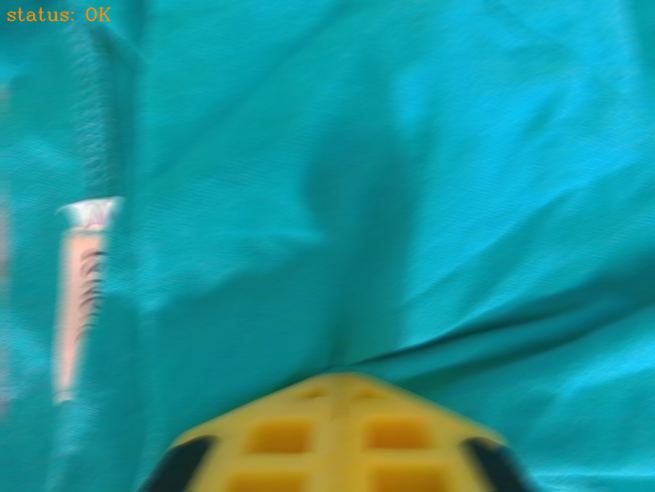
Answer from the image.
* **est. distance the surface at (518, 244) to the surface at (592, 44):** 4.9 centimetres
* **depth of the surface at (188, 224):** 8.3 centimetres
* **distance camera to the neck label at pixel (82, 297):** 8.9 centimetres
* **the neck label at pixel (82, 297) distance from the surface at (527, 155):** 10.7 centimetres
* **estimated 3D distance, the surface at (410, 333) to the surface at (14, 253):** 9.1 centimetres
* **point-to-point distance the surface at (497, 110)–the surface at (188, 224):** 7.2 centimetres
